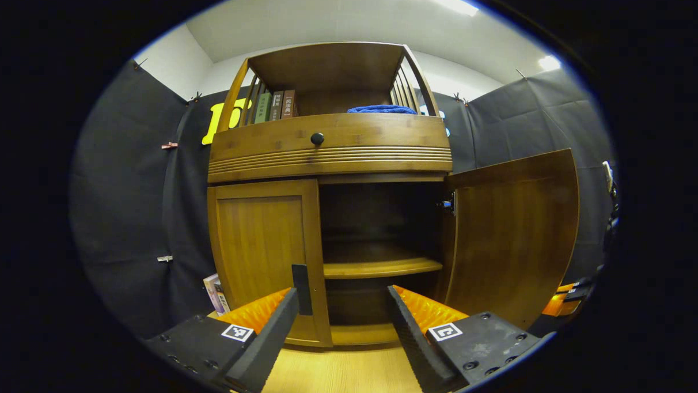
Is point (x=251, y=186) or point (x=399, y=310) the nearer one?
point (x=399, y=310)
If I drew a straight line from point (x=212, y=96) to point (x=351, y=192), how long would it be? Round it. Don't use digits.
one hundred fifteen centimetres
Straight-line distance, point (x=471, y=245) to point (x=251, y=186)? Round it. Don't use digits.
forty-six centimetres
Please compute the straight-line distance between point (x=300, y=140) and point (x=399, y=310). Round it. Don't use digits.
thirty-seven centimetres
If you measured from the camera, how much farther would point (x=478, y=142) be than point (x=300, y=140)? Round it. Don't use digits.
sixty-one centimetres
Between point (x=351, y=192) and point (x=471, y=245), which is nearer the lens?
point (x=471, y=245)
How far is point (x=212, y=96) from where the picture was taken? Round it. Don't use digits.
seventy-seven centimetres
